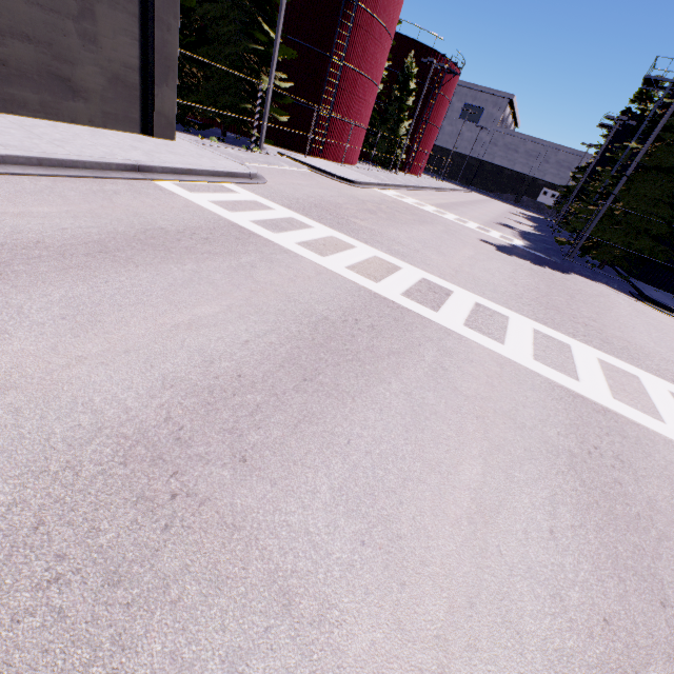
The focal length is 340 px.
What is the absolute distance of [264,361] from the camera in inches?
157

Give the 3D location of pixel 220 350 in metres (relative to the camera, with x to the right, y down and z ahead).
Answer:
(-1.36, 0.15, 3.94)

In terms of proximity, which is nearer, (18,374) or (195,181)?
(18,374)

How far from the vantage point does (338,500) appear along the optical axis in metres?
2.79

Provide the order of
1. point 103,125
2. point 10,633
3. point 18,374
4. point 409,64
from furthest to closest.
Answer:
point 409,64
point 103,125
point 18,374
point 10,633

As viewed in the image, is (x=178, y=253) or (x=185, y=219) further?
(x=185, y=219)

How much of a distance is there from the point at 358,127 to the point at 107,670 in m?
32.1

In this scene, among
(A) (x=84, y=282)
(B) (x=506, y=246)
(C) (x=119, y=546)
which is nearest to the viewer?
(C) (x=119, y=546)

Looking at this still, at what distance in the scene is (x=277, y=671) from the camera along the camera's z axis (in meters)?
1.84

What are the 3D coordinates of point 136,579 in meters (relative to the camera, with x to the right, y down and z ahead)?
(-1.18, 1.43, 1.99)

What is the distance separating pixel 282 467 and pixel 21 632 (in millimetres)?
1683

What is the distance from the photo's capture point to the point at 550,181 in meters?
62.0

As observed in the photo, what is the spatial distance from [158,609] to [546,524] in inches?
129

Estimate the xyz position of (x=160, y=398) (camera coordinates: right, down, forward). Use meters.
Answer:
(-1.63, 0.57, 3.12)

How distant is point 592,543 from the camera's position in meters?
3.17

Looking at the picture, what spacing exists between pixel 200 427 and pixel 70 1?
13.0m

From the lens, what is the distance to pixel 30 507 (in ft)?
7.00

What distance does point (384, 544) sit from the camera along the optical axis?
2.59 metres

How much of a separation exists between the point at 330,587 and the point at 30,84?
1378 centimetres

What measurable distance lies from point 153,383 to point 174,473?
103 centimetres

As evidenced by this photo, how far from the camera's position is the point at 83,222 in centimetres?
565

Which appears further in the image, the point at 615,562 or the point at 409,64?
the point at 409,64

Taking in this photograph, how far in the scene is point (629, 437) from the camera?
16.3ft
